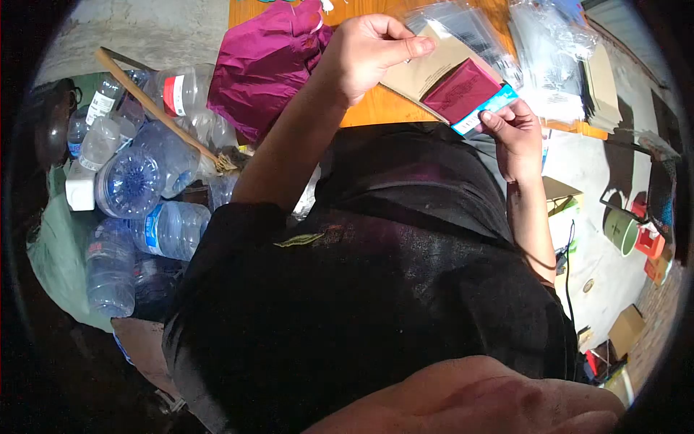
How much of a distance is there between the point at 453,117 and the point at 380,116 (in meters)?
0.117

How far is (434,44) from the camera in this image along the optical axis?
0.554ft

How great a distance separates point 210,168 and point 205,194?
0.524 ft

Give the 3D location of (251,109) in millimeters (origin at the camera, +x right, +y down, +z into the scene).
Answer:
(-189, -192, 365)

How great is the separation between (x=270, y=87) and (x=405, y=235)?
1.113 ft

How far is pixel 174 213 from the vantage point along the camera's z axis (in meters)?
0.765

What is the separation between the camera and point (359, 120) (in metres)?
0.340

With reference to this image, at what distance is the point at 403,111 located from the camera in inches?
12.68

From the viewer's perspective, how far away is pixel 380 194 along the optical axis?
26.8 cm

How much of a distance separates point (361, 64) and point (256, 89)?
260 millimetres

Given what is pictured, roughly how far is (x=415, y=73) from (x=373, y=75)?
0.234 ft

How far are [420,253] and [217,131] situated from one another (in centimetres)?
116.1

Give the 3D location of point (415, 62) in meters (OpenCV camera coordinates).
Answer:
(0.076, -0.174, 0.213)

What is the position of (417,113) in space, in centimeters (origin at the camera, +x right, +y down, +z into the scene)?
(10.7, -15.2, 31.8)

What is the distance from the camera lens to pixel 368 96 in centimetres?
32.3

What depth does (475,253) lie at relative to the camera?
21.5 centimetres

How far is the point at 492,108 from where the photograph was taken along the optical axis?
0.758ft

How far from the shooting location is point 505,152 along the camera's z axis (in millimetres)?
247
